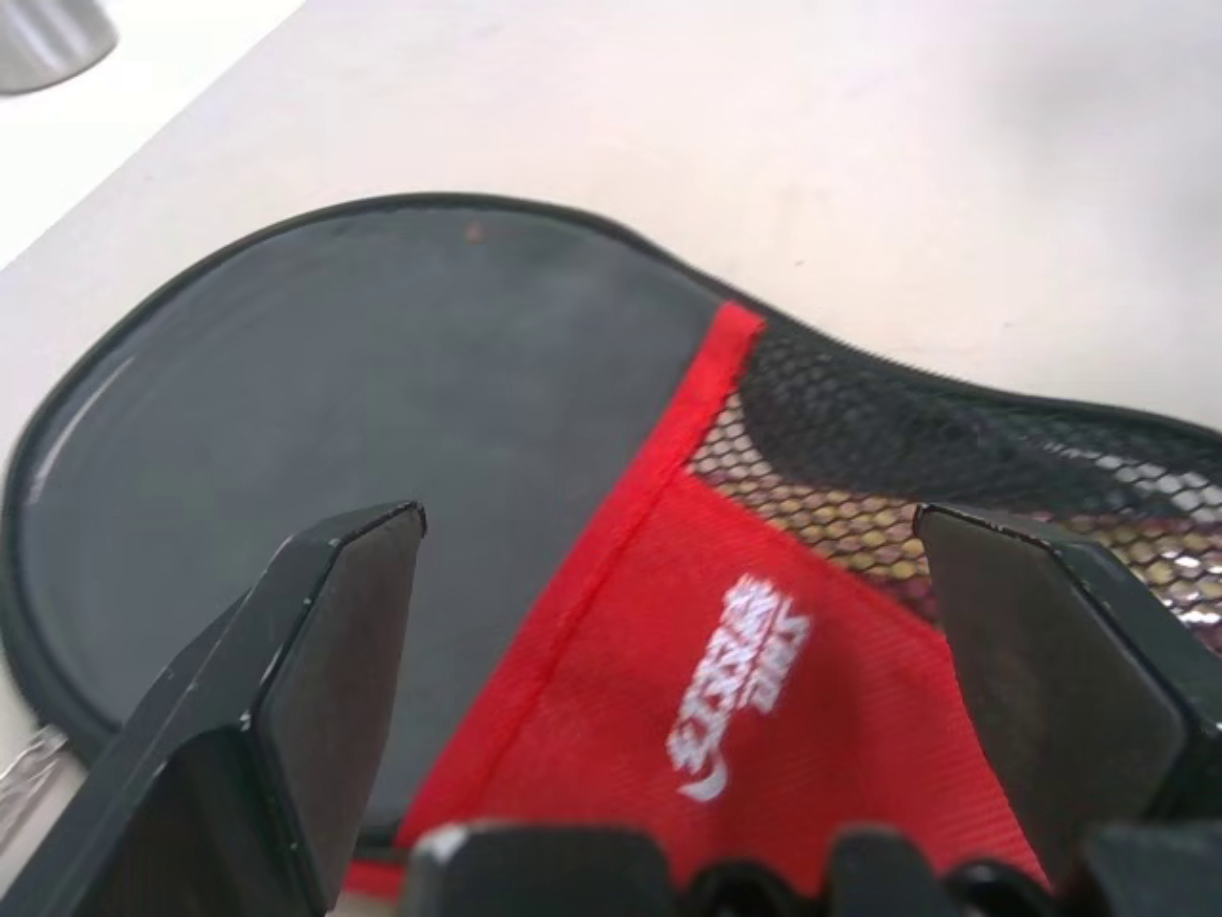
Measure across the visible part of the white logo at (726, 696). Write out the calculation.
True span ≈ 3.8 cm
Edges: (680, 793), (778, 590)
Apparent span = √((778 − 680)² + (793 − 590)²) = 225 px
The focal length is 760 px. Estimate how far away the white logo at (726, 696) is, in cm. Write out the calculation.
Distance from the camera = focal length × true span ÷ apparent span = 760 × 3.8 ÷ 225 = 12.8 cm
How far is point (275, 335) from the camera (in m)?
0.190
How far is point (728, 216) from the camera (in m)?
0.216
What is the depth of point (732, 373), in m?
0.170
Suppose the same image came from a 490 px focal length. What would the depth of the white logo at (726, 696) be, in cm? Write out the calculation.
Distance from the camera = focal length × true span ÷ apparent span = 490 × 3.8 ÷ 225 = 8.3 cm
